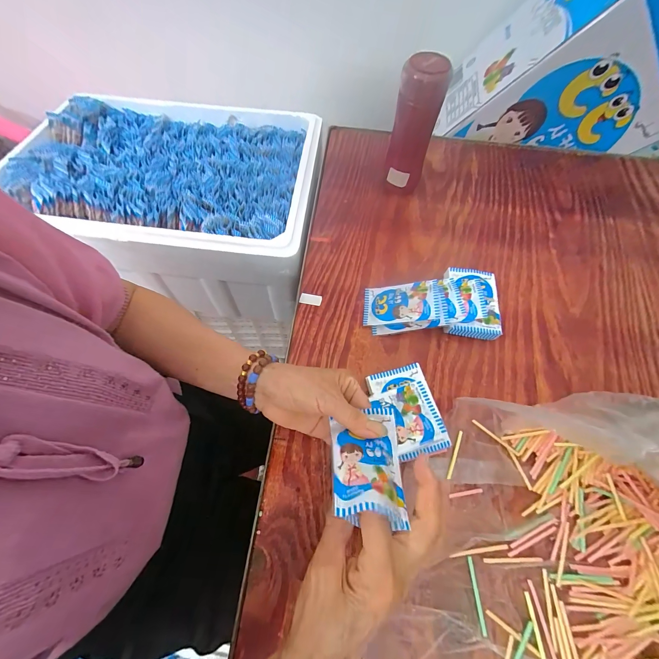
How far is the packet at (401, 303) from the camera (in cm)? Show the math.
Edge pixels: (363, 307), (439, 300)
True span ≈ 10.8 cm
Span in pixels = √((439 − 363)² + (307 − 300)²) = 76 px
Focal length ≈ 300 px
Distance from the camera = focal length × true span ÷ span in pixels = 300 × 10.8 ÷ 76 = 42.6 cm
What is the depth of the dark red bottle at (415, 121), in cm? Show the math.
Edge pixels: (434, 51), (391, 185)
True span ≈ 22.6 cm
Span in pixels = √((434 − 391)² + (185 − 51)²) = 141 px
Distance from the camera = focal length × true span ÷ span in pixels = 300 × 22.6 ÷ 141 = 48.1 cm
